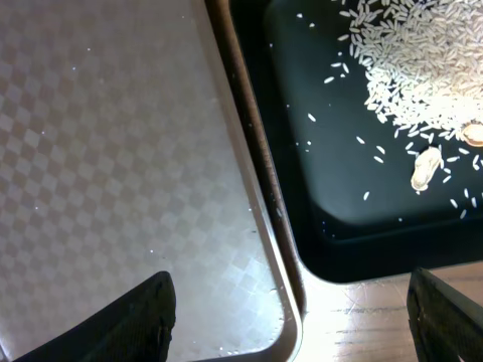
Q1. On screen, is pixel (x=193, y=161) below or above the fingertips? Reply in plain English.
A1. In the picture, pixel (x=193, y=161) is above the fingertips.

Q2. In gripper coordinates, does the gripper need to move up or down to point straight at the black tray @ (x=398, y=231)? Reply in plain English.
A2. In the gripper's own frame, pointing straight at the black tray @ (x=398, y=231) requires the gripper to move down.

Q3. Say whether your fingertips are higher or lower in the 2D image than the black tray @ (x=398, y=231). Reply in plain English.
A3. In the 2D image, the fingertips appear lower than the black tray @ (x=398, y=231).

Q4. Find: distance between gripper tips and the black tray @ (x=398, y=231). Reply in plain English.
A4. The Euclidean distance from the gripper fingertips to the black tray @ (x=398, y=231) is 145 mm.

